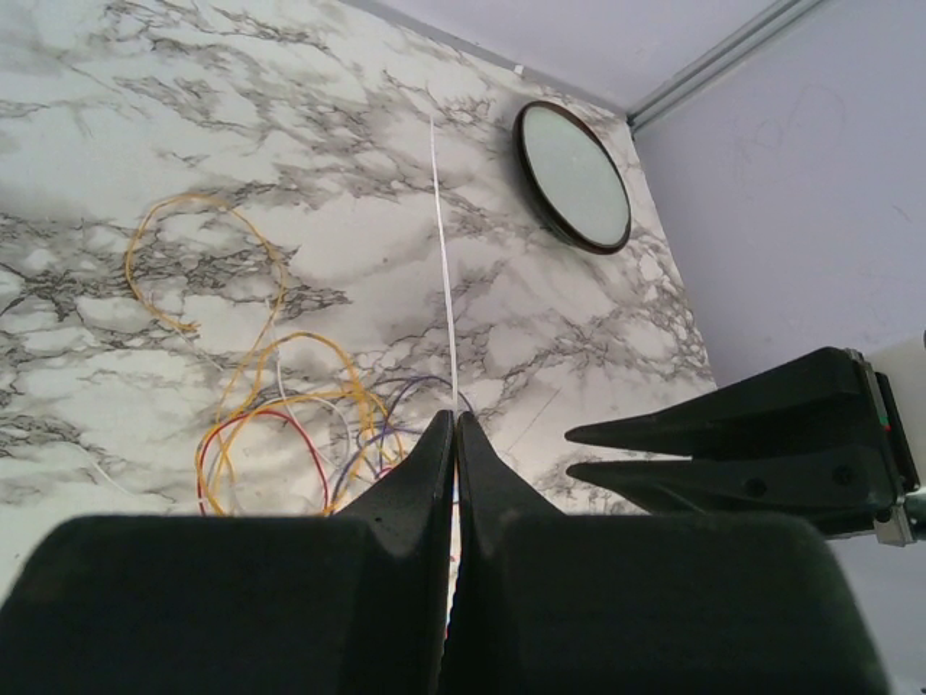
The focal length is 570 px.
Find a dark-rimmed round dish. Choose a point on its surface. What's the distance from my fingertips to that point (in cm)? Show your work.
Where the fingertips would meet: at (438, 417), depth ≈ 15.0 cm
Dark-rimmed round dish: at (575, 174), depth ≈ 68.5 cm
Ahead = object depth − fingertip depth = 68.5 − 15.0 = 53.5 cm
Right of the fingertips ≈ 14.3 cm
Down from the fingertips ≈ -23.0 cm
Straight-line distance = √(ahead² + right² + down²) = √(53.5² + 14.3² + (-23.0)²) = 60.0 cm
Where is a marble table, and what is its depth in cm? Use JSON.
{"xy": [146, 190], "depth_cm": 37.2}
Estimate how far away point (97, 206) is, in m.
0.350
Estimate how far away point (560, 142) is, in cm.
68.5
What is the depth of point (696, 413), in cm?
25.5
